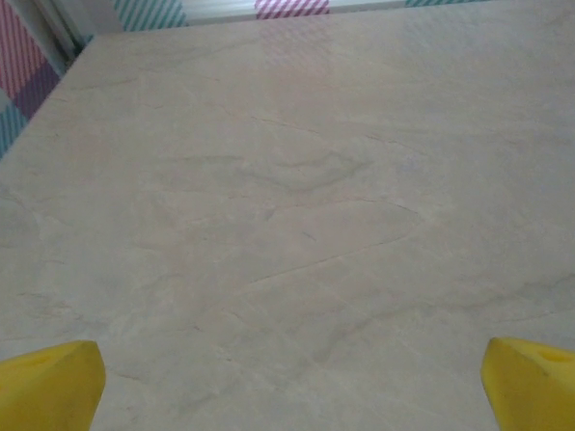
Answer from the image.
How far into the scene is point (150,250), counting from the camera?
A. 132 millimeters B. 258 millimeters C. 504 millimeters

B.

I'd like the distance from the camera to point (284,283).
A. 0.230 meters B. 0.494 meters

A.

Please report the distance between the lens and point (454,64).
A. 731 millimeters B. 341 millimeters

B.

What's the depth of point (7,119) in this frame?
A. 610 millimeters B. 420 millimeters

B.

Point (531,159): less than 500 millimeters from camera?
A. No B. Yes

B.

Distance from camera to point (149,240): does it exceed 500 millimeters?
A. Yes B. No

B.

